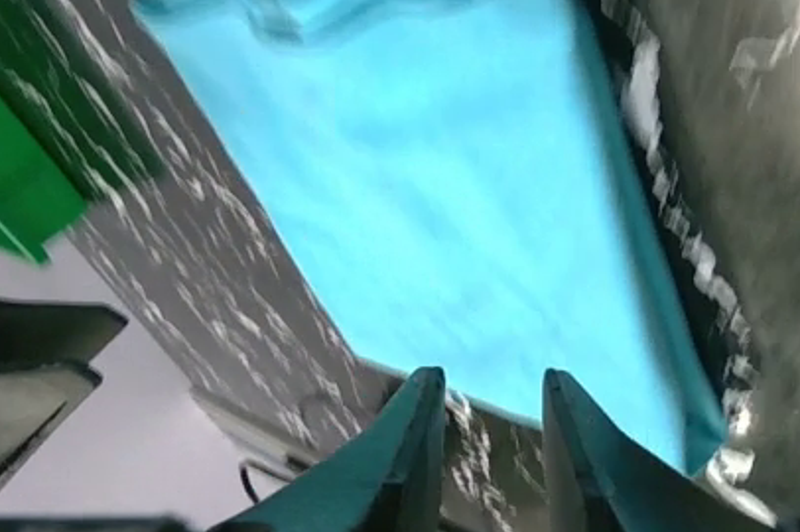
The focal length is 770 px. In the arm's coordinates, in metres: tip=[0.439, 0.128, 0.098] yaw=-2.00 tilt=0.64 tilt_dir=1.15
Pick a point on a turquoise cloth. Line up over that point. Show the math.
Turquoise cloth: at (371, 24)
Going straight down, the gripper lands at: (704, 136)
Offset right in the picture ≈ -0.096 m
Offset up in the picture ≈ 0.006 m
Picture right, in the arm's axes = (cos(yaw), sin(yaw)) = (cos(-2.00), sin(-2.00)) = (-0.416, -0.909)
Picture up, in the arm's axes = (-sin(yaw), cos(yaw)) = (0.909, -0.416)
Move = offset right * picture right + offset up * picture up = -0.096 * (-0.416, -0.909) + 0.006 * (0.909, -0.416) = (0.045, 0.085) m
New position = tip + move = (0.439, 0.128) + (0.045, 0.085) = (0.484, 0.213) m
Distance to move = sqrt(0.045^2 + 0.085^2) = 0.096 m
Lined up to begin with (within 0.02 m)? 0.096 >= 0.02, so no
